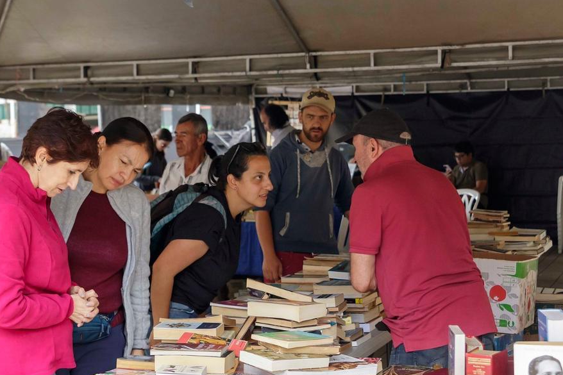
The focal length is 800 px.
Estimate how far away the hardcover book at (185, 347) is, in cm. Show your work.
Endpoints: (150, 347), (227, 349)
True size ~ 21.4 cm
Size in pixels = sqrt((227 - 150)**2 + (349 - 347)**2) = 77 px
Depth = focal length * true size / size in pixels = 800 * 21.4 / 77 = 222.3 cm
